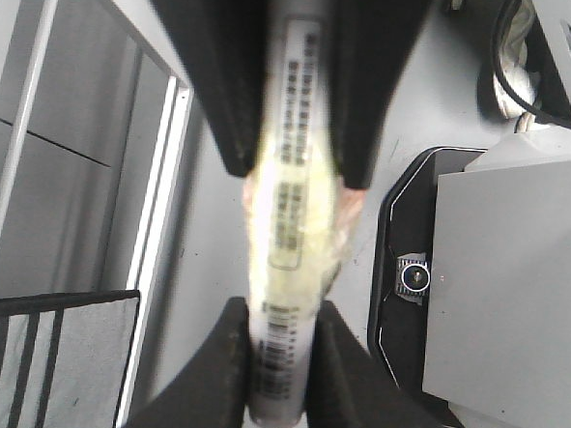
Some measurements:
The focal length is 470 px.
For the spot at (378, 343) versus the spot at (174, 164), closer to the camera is the spot at (174, 164).
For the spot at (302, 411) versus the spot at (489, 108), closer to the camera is the spot at (302, 411).
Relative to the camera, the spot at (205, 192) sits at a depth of 1.077 m.
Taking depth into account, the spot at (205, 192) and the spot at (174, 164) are 0.428 m apart.
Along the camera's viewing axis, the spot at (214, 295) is 1.048 m out.
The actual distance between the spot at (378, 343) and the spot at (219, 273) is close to 0.367 m.
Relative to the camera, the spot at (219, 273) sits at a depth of 1.052 m.
